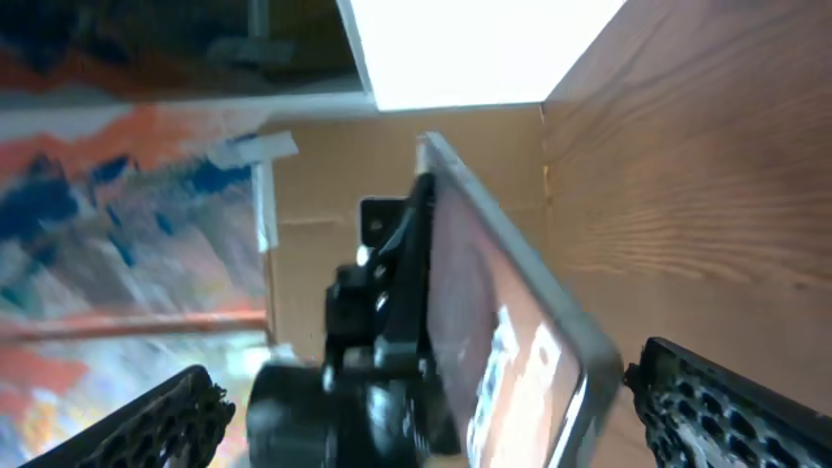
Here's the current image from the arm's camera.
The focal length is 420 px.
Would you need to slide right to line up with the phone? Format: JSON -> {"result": true}
